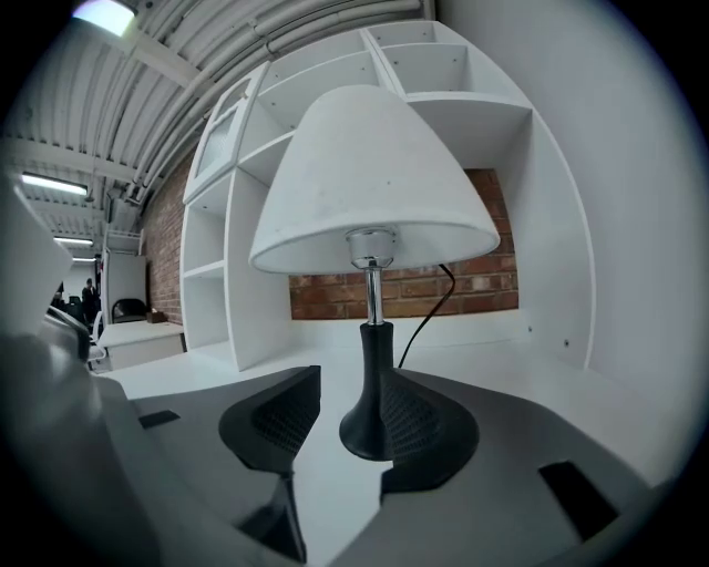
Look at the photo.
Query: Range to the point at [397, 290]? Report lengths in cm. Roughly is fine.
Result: 51 cm
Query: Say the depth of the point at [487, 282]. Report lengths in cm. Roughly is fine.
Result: 43 cm
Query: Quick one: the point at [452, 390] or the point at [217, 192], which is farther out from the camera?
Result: the point at [217, 192]
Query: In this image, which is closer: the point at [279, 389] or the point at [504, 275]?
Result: the point at [279, 389]
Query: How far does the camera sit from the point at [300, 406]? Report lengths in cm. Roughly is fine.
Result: 7 cm
